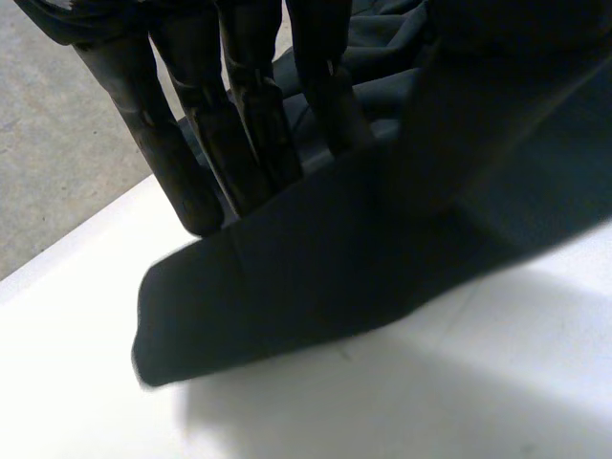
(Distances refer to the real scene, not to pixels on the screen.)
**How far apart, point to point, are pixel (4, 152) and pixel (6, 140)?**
1.6 centimeters

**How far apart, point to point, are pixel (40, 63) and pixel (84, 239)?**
24.5 centimeters

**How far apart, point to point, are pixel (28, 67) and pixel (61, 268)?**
28.7 centimeters

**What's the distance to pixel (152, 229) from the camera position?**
31.5 centimeters

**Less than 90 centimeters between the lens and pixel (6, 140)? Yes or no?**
yes

